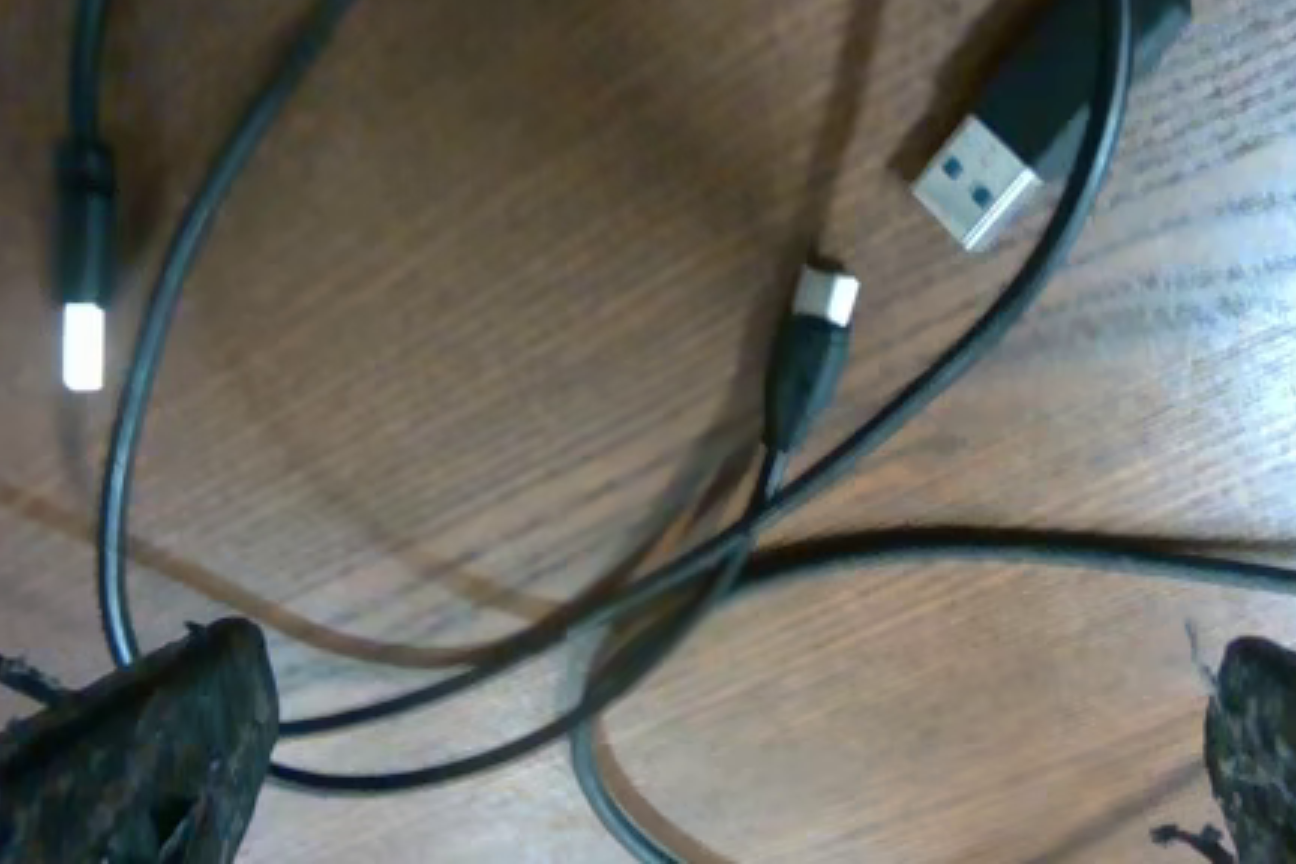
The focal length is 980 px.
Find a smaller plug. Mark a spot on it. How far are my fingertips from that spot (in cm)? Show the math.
Where the fingertips would meet: pixel (748, 678), depth ≈ 9.5 cm
Smaller plug: pixel (814, 328), depth ≈ 14.1 cm
Forward = object depth - fingertip depth = 14.1 - 9.5 = 4.6 cm
Right of the fingertips ≈ 0.9 cm
Down from the fingertips ≈ -3.4 cm
Straight-line distance = √(forward² + right² + down²) = √(4.6² + 0.9² + (-3.4)²) = 5.8 cm
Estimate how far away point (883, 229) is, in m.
0.138
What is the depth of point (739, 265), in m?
0.142
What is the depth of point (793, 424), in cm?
14.6
